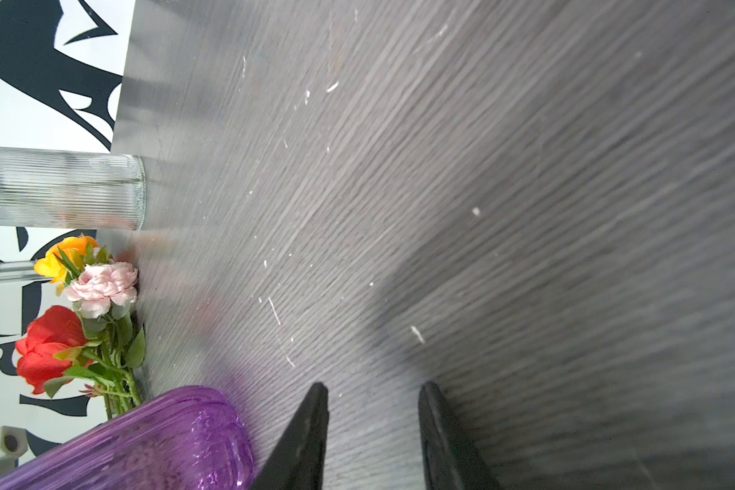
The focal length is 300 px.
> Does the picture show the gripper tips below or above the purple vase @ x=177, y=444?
above
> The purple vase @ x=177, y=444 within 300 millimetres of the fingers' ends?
yes
